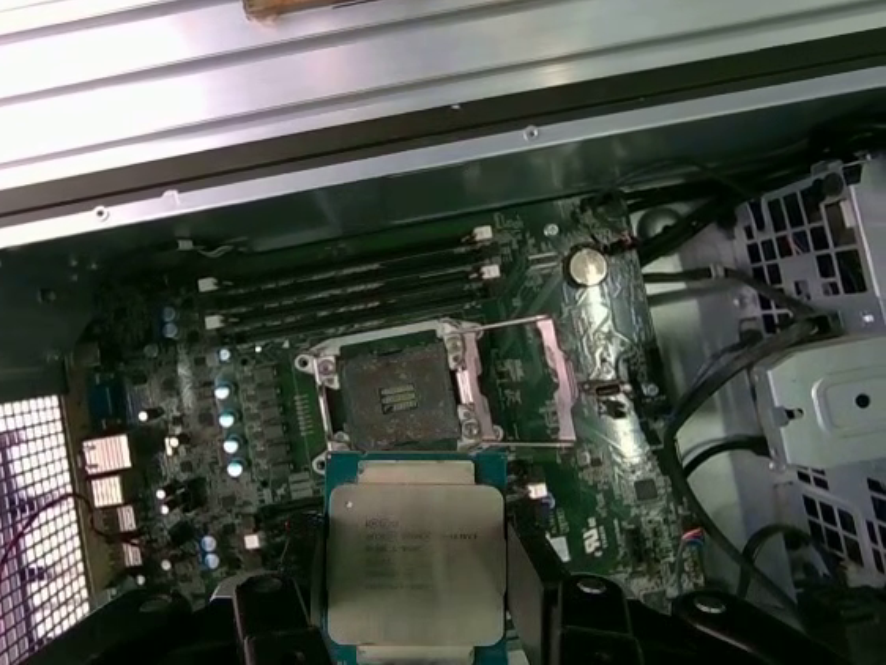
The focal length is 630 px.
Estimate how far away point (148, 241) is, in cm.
27.9
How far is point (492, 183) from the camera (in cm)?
28.0
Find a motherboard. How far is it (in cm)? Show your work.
Location: (492, 330)
Edges: (82, 460), (663, 399)
Size in pixels = sqrt((663 - 82)**2 + (460 - 399)**2) = 584 px
True size ~ 30.3 cm
Depth = focal length * true size / size in pixels = 630 * 30.3 / 584 = 32.7 cm
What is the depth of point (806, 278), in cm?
30.2
